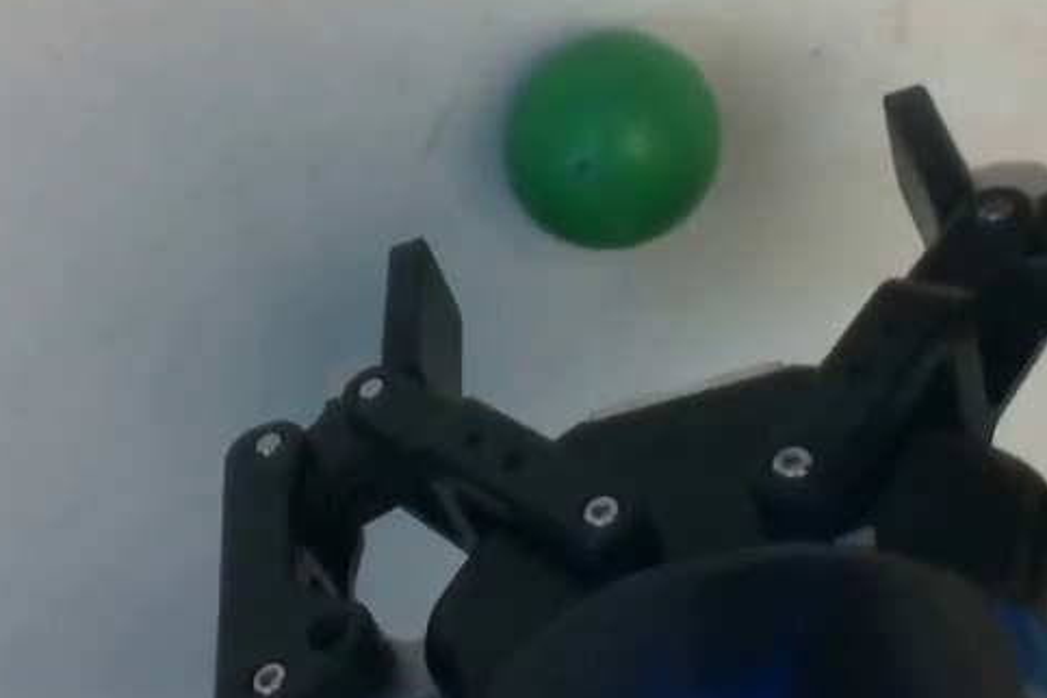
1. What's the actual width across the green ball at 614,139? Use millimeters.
43 mm
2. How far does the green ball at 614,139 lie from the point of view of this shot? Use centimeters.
24.9 cm
